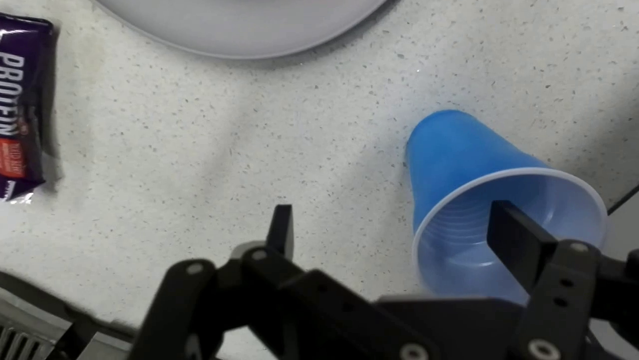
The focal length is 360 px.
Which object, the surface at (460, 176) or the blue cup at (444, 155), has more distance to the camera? the blue cup at (444, 155)
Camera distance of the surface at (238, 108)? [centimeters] about 27.3 cm
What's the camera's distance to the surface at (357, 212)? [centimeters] about 31.6 cm
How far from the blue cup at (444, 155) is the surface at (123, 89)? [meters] about 0.230 m
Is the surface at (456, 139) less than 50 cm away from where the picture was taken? yes
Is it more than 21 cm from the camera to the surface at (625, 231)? yes
